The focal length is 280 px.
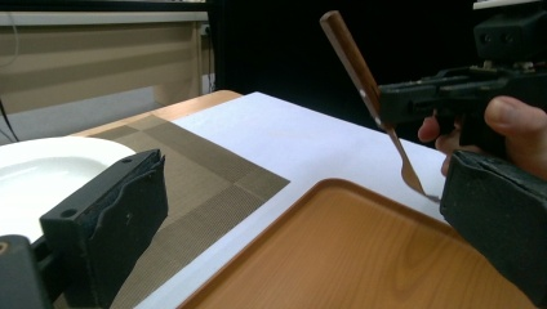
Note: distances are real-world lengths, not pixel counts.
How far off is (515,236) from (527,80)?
0.185 meters

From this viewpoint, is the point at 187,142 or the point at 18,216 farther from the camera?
the point at 187,142

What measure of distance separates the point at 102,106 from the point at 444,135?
243.2cm

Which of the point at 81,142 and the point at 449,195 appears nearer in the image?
the point at 449,195

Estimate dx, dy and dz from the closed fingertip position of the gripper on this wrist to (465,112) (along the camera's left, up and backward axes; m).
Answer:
(-0.128, 0.032, -0.088)

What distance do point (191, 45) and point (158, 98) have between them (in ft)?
2.300

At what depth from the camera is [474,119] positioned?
21.2cm

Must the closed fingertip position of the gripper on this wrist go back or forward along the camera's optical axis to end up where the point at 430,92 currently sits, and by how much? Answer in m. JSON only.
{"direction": "forward", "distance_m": 0.090}

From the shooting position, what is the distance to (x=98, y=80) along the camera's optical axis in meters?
1.428

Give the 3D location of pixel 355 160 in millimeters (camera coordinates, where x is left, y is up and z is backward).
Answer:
(-124, -8, -424)

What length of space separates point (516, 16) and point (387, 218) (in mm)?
211

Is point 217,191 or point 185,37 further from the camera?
point 185,37

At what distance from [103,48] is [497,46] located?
5.340 ft

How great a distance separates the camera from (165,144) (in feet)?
1.371

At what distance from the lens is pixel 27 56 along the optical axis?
1169 mm

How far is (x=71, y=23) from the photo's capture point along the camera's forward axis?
4.069 ft

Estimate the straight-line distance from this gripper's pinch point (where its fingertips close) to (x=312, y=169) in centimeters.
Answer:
28.7

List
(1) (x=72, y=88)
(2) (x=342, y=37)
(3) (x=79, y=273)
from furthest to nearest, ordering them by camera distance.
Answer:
(1) (x=72, y=88) → (2) (x=342, y=37) → (3) (x=79, y=273)

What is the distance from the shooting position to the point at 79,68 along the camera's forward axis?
4.393ft

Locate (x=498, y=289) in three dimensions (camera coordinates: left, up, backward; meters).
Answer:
(-0.198, -0.119, -0.245)

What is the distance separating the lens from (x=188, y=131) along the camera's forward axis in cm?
45.8

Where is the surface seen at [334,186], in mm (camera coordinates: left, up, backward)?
(-77, -39, -352)

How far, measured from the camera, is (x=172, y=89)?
7.058ft

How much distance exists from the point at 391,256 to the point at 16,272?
0.926 feet

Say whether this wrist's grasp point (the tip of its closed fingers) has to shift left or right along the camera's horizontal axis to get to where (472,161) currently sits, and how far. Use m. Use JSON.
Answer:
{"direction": "right", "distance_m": 0.047}

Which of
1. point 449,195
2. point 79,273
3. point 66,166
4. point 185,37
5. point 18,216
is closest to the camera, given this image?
point 79,273

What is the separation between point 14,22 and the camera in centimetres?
110.0
